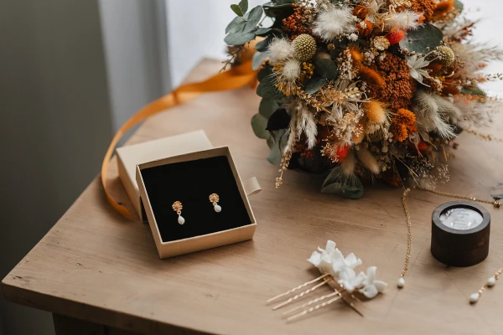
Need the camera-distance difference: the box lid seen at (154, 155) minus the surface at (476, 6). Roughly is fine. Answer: -148mm
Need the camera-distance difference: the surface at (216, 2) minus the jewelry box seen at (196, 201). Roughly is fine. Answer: 302mm
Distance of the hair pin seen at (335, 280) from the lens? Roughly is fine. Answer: 707mm
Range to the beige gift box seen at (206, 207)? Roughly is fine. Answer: 745mm
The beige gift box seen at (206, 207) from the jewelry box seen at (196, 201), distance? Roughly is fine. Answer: 9mm
